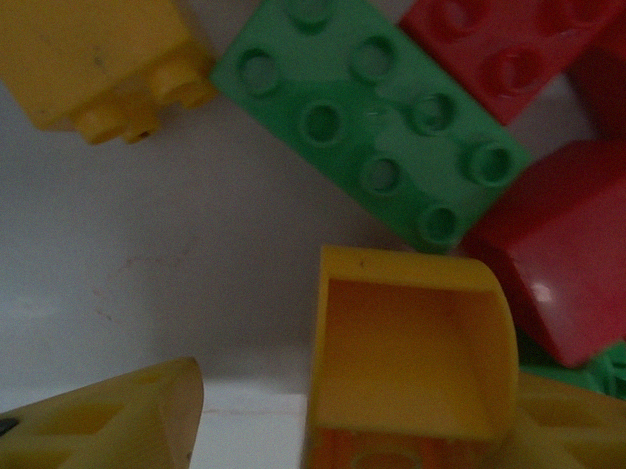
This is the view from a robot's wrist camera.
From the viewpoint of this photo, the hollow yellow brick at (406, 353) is 7.2 cm away.
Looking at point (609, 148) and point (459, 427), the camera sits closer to point (459, 427).
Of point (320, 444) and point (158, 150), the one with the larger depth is point (158, 150).
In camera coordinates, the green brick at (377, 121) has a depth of 7.8 cm.
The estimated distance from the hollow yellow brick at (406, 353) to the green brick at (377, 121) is 4.6 cm.
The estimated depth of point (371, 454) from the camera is 6.7 cm.
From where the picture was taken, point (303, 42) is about 7.5 cm away.
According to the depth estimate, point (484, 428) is 6.2 cm from the camera.
